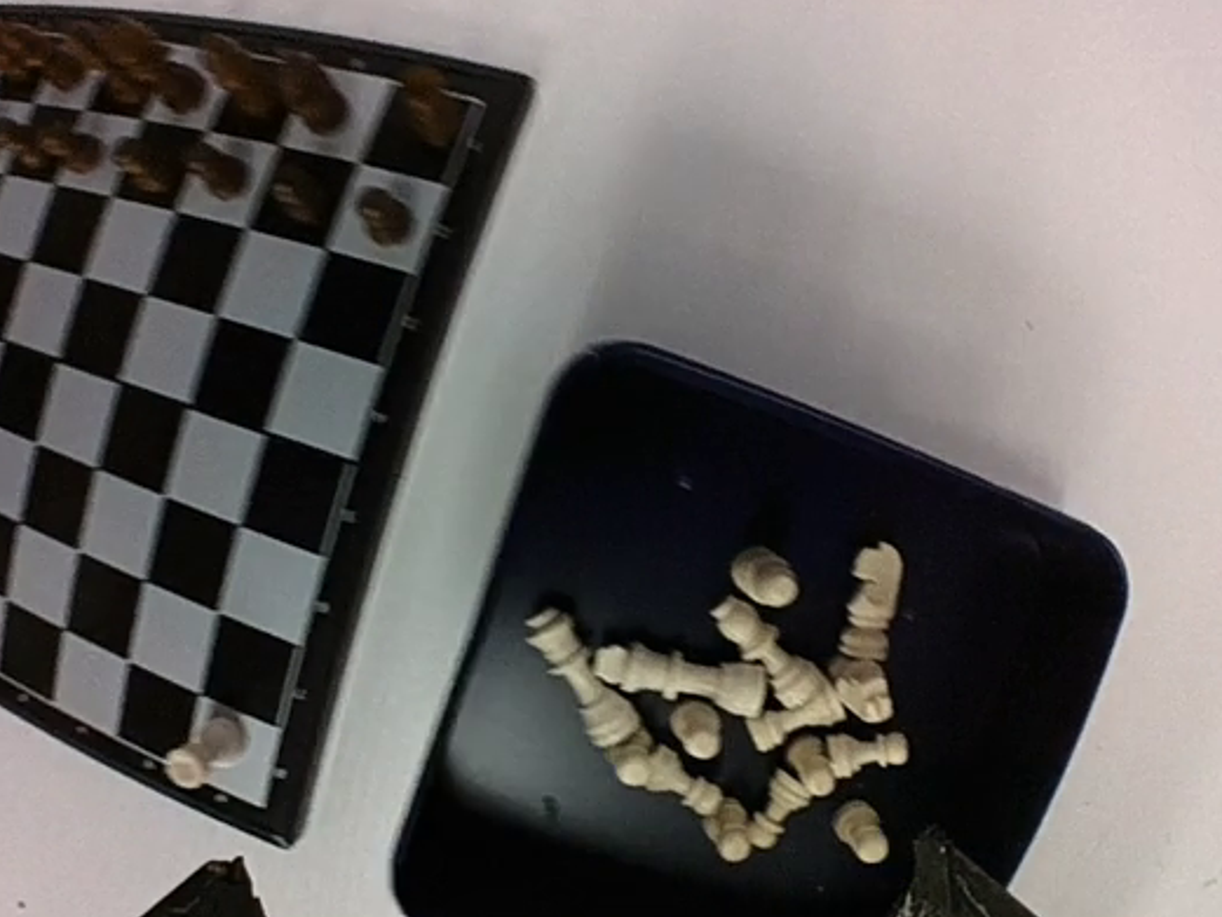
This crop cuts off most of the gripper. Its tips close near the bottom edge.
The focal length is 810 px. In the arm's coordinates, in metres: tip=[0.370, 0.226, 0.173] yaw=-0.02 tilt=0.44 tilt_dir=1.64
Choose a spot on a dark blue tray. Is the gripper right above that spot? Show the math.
Dark blue tray: pixel (669, 465)
Spot straight below the gripper: (597, 654)
Gap right in the picture: about 0.024 m
Gap up in the picture: about 0.060 m
Picture right, in the arm's axes = (cos(yaw), sin(yaw)) = (cos(-0.02), sin(-0.02)) = (1.000, -0.020)
Picture up, in the arm's axes = (-sin(yaw), cos(yaw)) = (0.020, 1.000)
Move = gap right * picture right + gap up * picture up = 0.024 * (1.000, -0.020) + 0.060 * (0.020, 1.000) = (0.025, 0.060) m
Goal = tip + move = (0.370, 0.226) + (0.025, 0.060) = (0.395, 0.286) m
Length of the move = sqrt(0.025^2 + 0.060^2) = 0.065 m
Lined up (within 0.02 m)? 0.065 >= 0.02, so no
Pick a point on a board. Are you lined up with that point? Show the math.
Board: pixel (132, 402)
Spot straight below the gripper: (597, 654)
Gap right in the picture: about -0.163 m
Gap up in the picture: about 0.088 m
Picture right, in the arm's axes = (cos(yaw), sin(yaw)) = (cos(-0.02), sin(-0.02)) = (1.000, -0.020)
Picture up, in the arm's axes = (-sin(yaw), cos(yaw)) = (0.020, 1.000)
Move = gap right * picture right + gap up * picture up = -0.163 * (1.000, -0.020) + 0.088 * (0.020, 1.000) = (-0.161, 0.091) m
Goal = tip + move = (0.370, 0.226) + (-0.161, 0.091) = (0.209, 0.317) m
Length of the move = sqrt((-0.161)^2 + 0.091^2) = 0.185 m
Lined up (within 0.02 m)? 0.185 >= 0.02, so no
